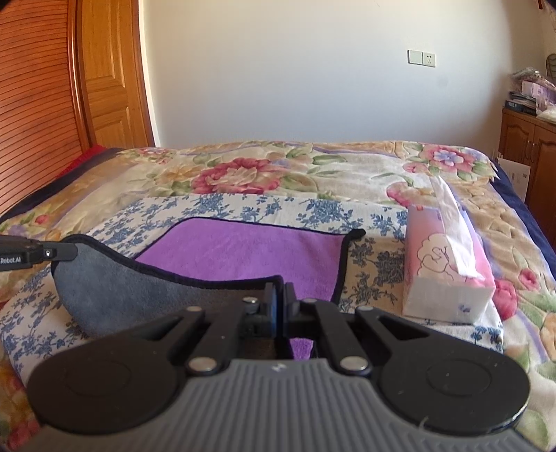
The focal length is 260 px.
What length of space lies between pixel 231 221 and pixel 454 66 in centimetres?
154.2

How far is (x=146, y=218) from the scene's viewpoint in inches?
18.00

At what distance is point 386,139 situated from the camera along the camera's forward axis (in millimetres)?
1386

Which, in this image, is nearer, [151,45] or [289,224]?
[289,224]

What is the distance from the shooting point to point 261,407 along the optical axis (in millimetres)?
42

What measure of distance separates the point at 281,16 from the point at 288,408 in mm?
1702

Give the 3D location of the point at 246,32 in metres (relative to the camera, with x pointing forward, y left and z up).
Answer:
(1.250, 0.206, 1.210)

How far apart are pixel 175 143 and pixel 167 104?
322 mm

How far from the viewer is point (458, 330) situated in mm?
186

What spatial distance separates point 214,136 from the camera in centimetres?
170.5

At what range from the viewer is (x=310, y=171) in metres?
0.66

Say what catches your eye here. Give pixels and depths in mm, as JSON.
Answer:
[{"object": "pink tissue box", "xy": [448, 271], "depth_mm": 193}, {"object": "wooden door", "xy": [108, 77], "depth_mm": 1217}]

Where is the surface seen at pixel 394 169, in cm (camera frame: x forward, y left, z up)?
(61.4, -29.8, 15.3)

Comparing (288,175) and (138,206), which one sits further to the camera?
(288,175)

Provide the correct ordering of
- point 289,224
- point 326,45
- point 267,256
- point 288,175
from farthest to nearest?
point 326,45, point 288,175, point 289,224, point 267,256

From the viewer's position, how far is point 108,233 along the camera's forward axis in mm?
413

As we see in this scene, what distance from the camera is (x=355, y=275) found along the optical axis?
283mm

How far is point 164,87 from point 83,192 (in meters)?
1.37
